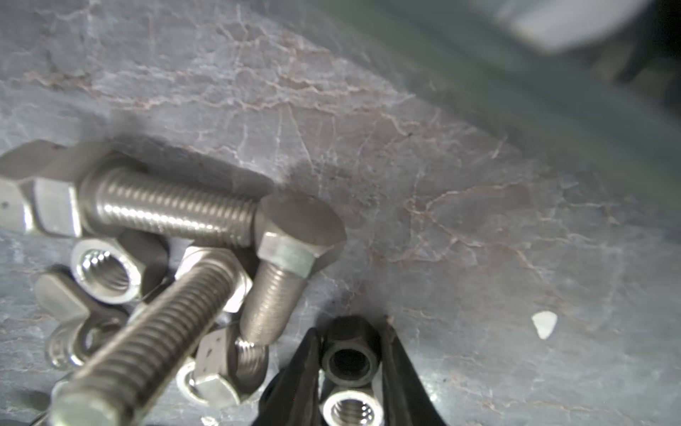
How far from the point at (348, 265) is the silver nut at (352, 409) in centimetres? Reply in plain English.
I get 5.8cm.
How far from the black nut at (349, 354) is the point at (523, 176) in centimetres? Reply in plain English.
I get 8.5cm.
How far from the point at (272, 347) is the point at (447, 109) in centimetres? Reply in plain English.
I get 10.6cm.
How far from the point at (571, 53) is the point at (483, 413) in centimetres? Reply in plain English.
I get 13.1cm.
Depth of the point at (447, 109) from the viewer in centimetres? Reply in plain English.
Roughly 6.9cm from the viewpoint.
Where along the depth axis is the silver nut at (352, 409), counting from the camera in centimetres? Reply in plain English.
I'd say 9.7cm.
